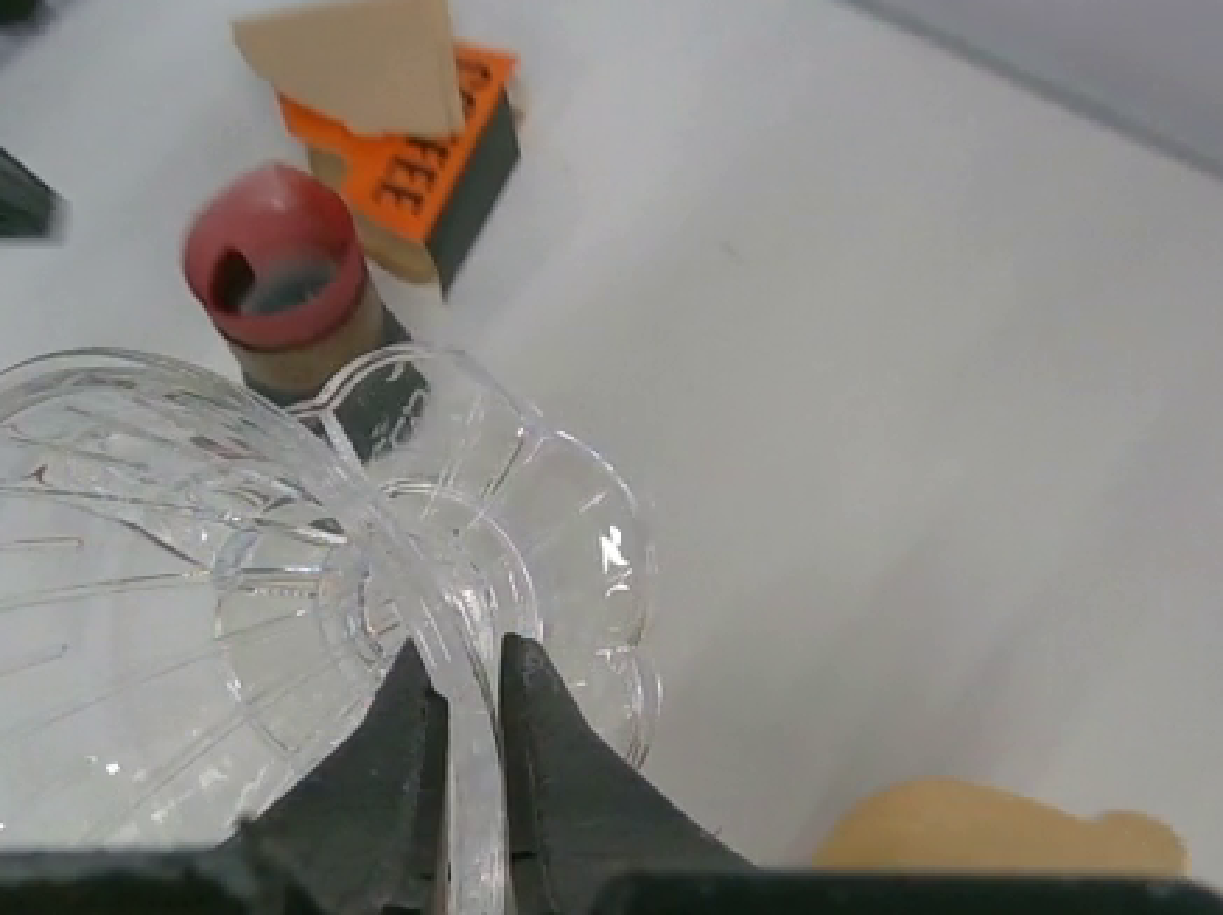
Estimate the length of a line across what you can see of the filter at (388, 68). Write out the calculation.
Real size ~ 9.3 cm
Opposite edges: (273, 88), (453, 58)
Size in the image = sqrt((453 - 273)**2 + (88 - 58)**2) = 182 px
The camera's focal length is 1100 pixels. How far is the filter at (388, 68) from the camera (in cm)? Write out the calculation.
Distance from the camera = focal length * real size / size in the image = 1100 * 9.3 / 182 = 56.2 cm
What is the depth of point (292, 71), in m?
0.565
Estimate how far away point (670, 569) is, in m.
0.504
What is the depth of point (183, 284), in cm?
59.6
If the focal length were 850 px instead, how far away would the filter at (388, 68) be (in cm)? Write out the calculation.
Distance from the camera = focal length * real size / size in the image = 850 * 9.3 / 182 = 43.4 cm
